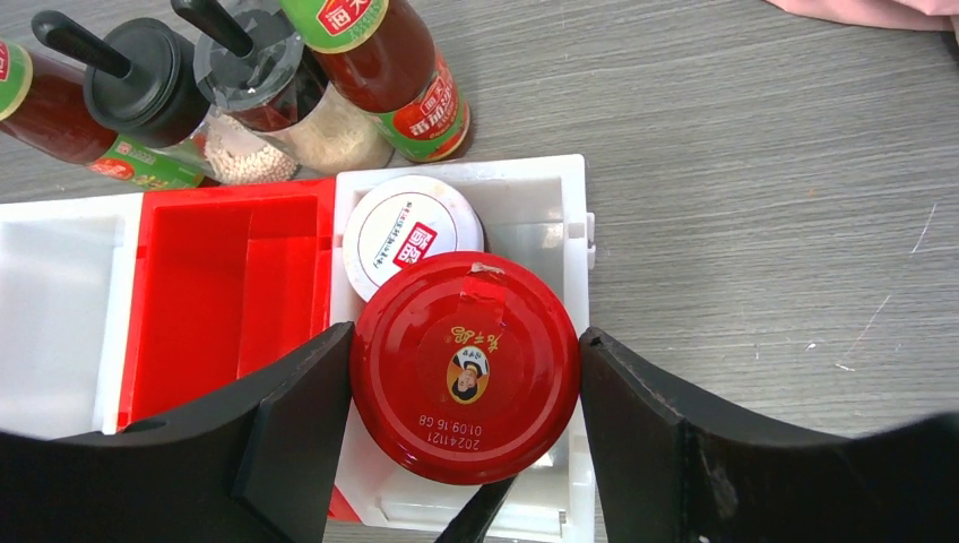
Input: Do you know how wide the squat red-lidded dark jar located at 464,356 is? Report lengths in centimeters. Number only.
Output: 6.3
Input: which of the white-lidded jar located at 414,221 and the squat red-lidded dark jar located at 464,356 does the camera see from farther away
Output: white-lidded jar
Input: Give me the depth of the white bin located at 524,195. Report lengths in centimeters. Number only.
Output: 23.6
